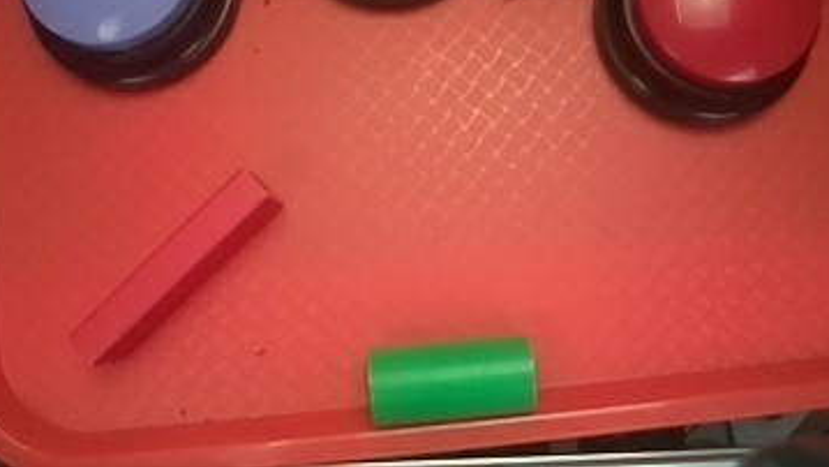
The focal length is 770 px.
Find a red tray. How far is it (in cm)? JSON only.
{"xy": [442, 169], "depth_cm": 30.4}
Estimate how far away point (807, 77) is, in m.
0.311
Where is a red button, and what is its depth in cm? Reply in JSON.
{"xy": [721, 3], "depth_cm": 27.3}
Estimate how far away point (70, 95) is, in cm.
30.1
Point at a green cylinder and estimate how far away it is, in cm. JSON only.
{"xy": [451, 382], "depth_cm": 27.4}
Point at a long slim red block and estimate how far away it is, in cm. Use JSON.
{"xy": [178, 267], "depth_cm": 27.5}
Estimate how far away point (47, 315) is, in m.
0.295
